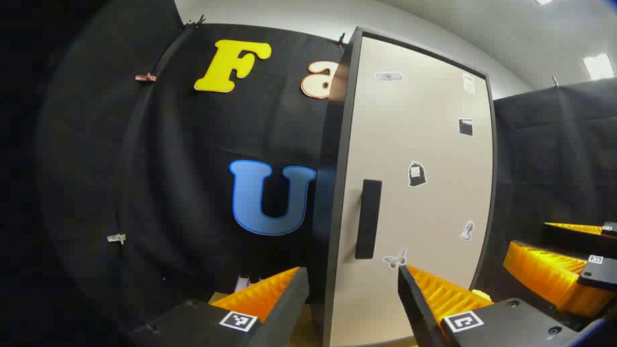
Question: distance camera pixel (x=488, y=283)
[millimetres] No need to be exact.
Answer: Depth: 799 millimeters.

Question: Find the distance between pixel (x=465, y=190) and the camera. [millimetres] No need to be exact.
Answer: 346 millimeters.

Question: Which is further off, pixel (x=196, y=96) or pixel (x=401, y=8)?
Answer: Pixel (x=401, y=8) lies farther out.

